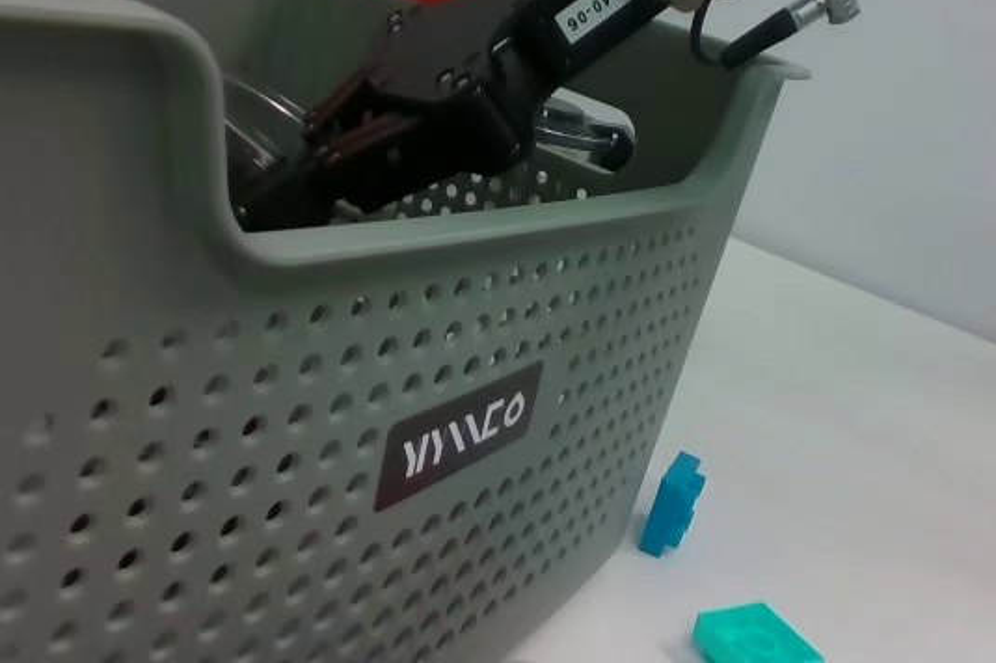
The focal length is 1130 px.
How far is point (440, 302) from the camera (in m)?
0.235
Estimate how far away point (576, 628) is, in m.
0.383
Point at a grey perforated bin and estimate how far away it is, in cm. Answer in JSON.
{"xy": [209, 378], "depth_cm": 19.1}
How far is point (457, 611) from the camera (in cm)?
29.4
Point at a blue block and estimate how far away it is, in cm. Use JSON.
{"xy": [672, 513], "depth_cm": 43.5}
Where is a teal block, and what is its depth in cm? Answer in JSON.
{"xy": [751, 634], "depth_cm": 38.5}
